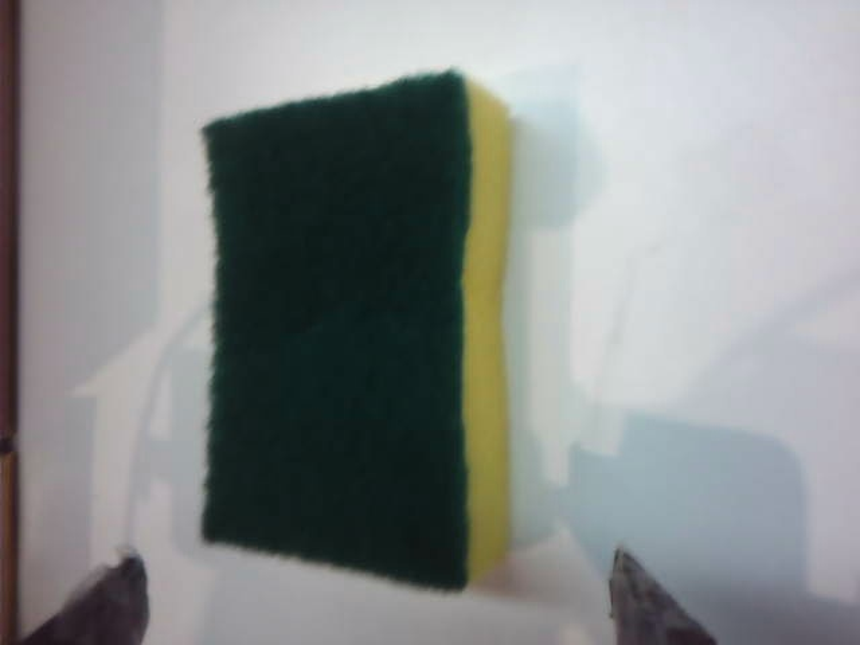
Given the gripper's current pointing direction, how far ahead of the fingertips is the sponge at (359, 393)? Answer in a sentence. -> Moving straight along its axis, the tool tip reaches the level of the sponge at (359, 393) after 1.9 in.
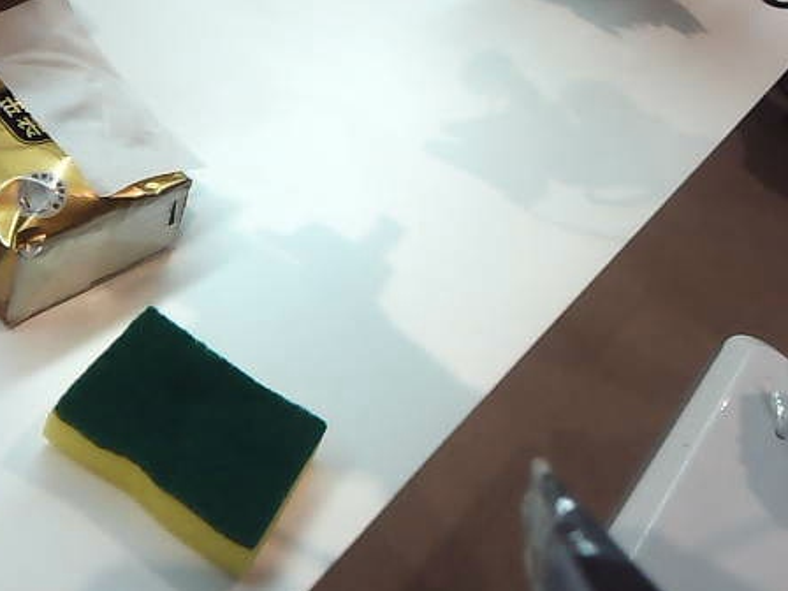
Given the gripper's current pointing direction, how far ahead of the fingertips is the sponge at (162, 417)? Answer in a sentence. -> Moving straight along its axis, the tool tip reaches the level of the sponge at (162, 417) after 7.3 in.
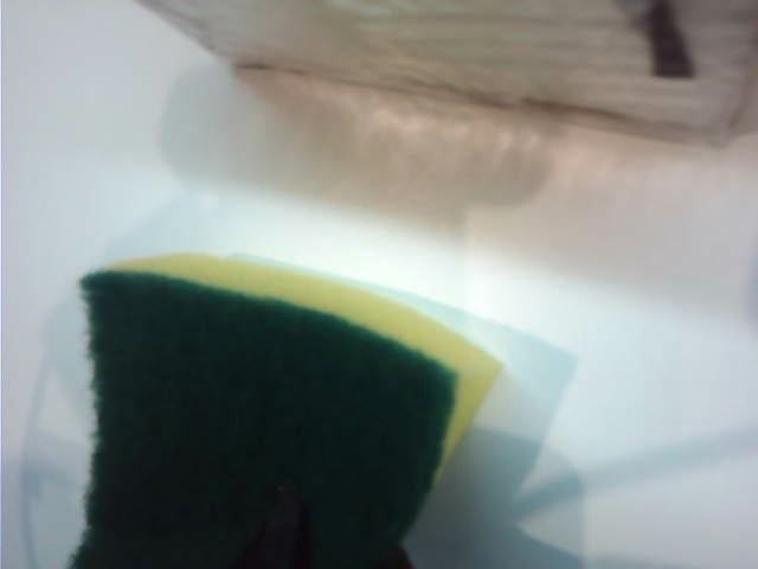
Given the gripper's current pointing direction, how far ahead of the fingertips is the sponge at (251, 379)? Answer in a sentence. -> Moving straight along its axis, the tool tip reaches the level of the sponge at (251, 379) after 0.8 in.
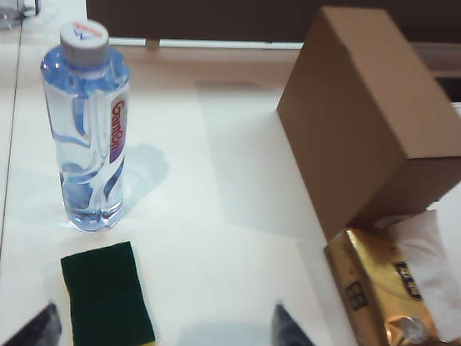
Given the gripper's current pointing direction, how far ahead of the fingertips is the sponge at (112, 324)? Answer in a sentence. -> Moving straight along its axis, the tool tip reaches the level of the sponge at (112, 324) after 6.6 in.
